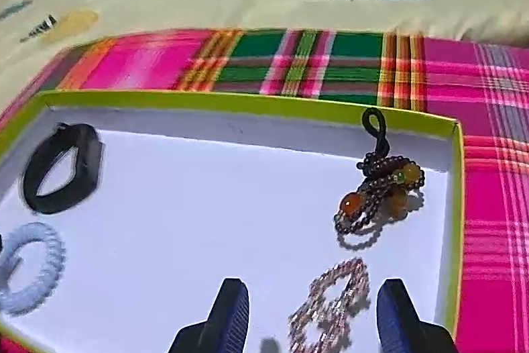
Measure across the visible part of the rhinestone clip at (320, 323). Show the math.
True span ≈ 2.5 cm
Opposite edges: (297, 308), (349, 342)
Apparent span = √((349 − 297)² + (342 − 308)²) = 62 px
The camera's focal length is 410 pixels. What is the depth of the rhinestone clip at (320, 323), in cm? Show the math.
Depth = focal length × true span ÷ apparent span = 410 × 2.5 ÷ 62 = 16.5 cm
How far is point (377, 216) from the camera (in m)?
0.19
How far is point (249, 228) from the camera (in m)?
0.19
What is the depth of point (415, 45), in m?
0.28
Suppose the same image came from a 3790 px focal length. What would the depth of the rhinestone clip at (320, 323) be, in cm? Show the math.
Depth = focal length × true span ÷ apparent span = 3790 × 2.5 ÷ 62 = 152.8 cm
